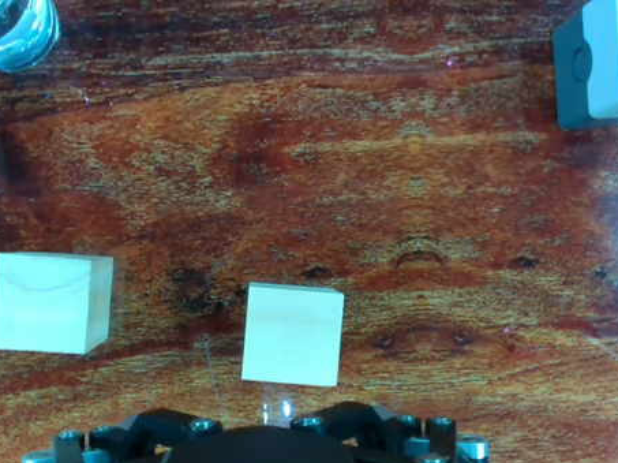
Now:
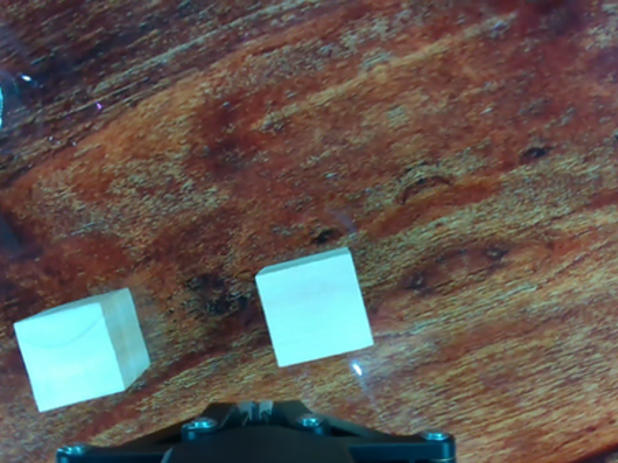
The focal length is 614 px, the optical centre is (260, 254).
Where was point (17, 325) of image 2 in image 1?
out of view
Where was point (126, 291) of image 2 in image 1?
[110, 260]
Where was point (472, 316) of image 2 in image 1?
[423, 389]
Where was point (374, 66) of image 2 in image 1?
[411, 136]
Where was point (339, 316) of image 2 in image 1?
[314, 349]
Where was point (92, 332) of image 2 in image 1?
[72, 287]
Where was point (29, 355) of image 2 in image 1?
[0, 290]
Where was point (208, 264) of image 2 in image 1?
[198, 261]
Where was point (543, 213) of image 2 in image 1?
[513, 318]
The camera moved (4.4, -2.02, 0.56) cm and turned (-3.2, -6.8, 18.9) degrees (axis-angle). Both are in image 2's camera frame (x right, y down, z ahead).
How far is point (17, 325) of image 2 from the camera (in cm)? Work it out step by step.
Same point in image 1: out of view, so can't triangulate
Depth by eye ≈ 38.6 cm
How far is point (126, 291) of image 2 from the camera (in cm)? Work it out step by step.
Same point in image 1: (110, 260)
Lens distortion: small
With the camera's turn undone = (110, 260) rotated by (3.2, 6.8, -18.9) degrees = (188, 262)
Disparity in x = 188 - 126 = 62 px
Pixels from centre = 188 - 260 = -72 px
Depth = (focal length × move right - pixels from centre × move ahead) / disparity = (614 × 4.4 - (-72) × 0.56) / 62 = (2701.6 - (-40.32)) / 62 = 2741.92 / 62 = 44.2 cm
